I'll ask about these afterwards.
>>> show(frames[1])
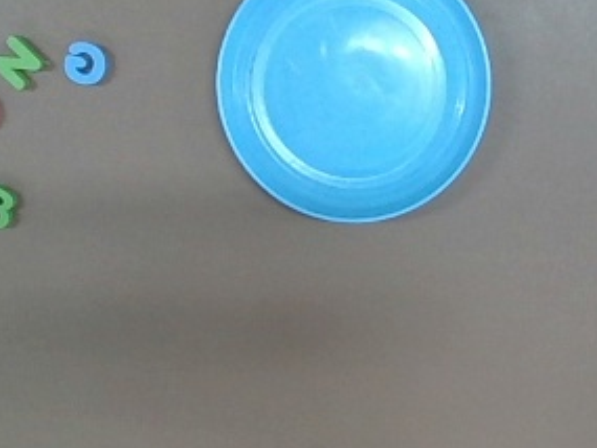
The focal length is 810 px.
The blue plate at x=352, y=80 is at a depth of 601 mm.
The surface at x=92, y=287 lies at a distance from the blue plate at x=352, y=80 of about 262 mm.
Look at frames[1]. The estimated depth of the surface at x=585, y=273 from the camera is 603 mm.
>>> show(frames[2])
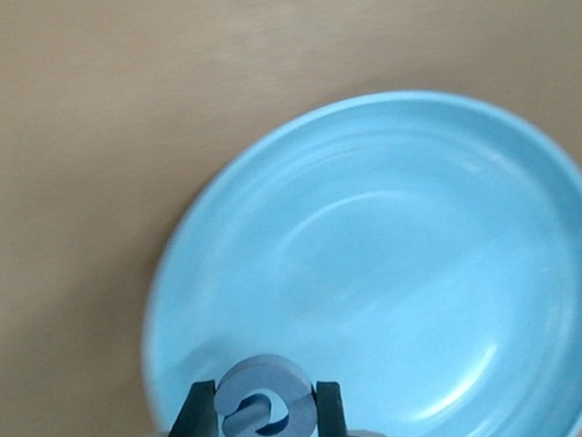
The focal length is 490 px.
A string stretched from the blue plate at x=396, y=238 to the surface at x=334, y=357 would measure 58 mm.
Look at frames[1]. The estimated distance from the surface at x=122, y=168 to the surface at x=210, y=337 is 149 mm.
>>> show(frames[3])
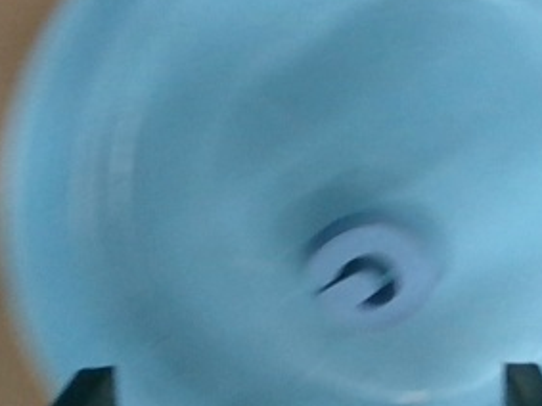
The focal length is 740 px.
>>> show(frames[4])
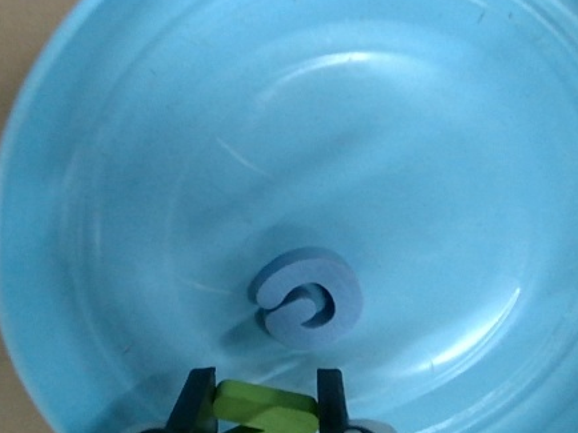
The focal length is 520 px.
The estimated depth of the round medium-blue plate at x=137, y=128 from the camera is 138 mm.
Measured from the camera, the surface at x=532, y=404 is 169 mm away.
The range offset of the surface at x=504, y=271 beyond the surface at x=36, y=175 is 29 mm.
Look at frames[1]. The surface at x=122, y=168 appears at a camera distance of 642 mm.
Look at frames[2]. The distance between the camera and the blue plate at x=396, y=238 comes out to 209 mm.
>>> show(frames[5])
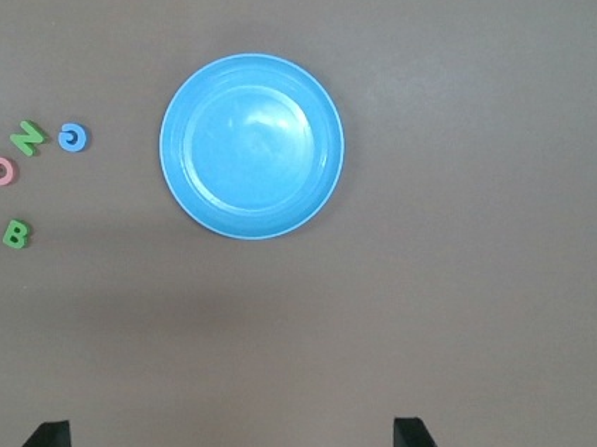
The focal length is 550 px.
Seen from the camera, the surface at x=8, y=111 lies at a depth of 602 mm.
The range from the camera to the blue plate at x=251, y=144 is 604 mm.
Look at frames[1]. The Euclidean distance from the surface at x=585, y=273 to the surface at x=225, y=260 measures 278 mm.
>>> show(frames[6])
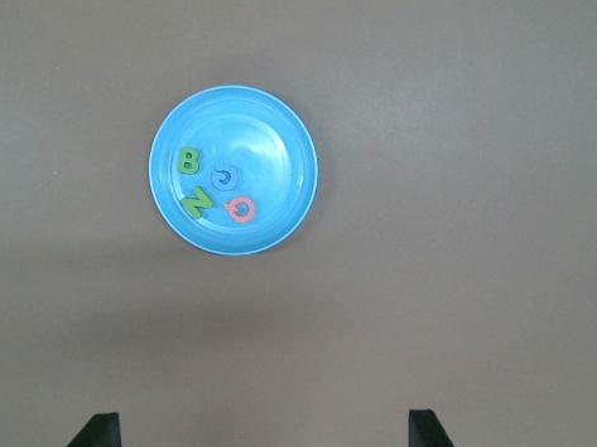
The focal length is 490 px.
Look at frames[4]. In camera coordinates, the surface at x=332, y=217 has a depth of 153 mm.
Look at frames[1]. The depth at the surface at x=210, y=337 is 653 mm.
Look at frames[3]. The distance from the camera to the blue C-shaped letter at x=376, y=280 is 190 mm.
